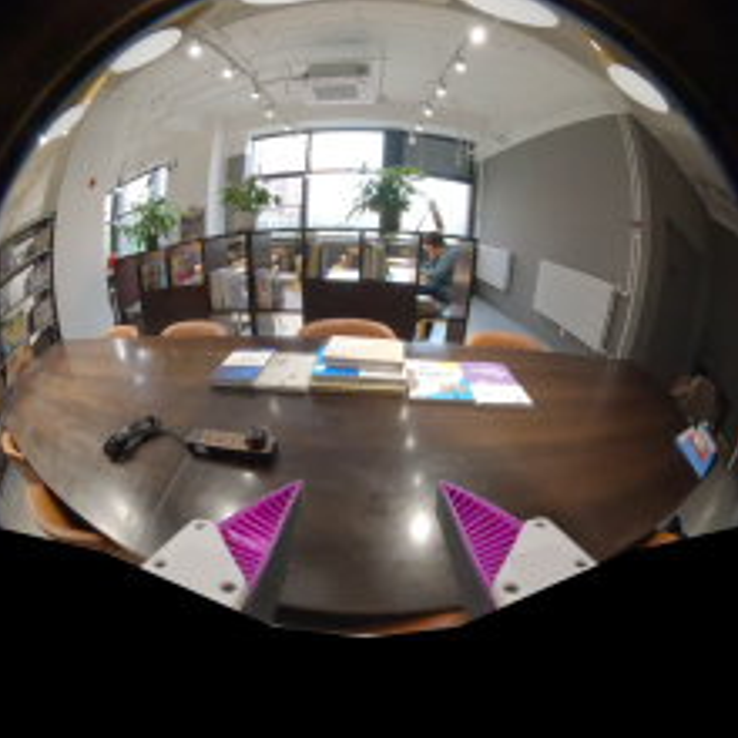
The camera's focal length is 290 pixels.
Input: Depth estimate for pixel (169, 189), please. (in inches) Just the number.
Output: 180.8
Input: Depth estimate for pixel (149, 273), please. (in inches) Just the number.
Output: 76.0
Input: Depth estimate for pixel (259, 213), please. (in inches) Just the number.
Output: 76.2
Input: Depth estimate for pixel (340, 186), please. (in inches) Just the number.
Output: 214.4
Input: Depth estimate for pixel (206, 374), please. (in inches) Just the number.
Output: 35.7
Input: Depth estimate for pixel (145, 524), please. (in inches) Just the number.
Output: 14.6
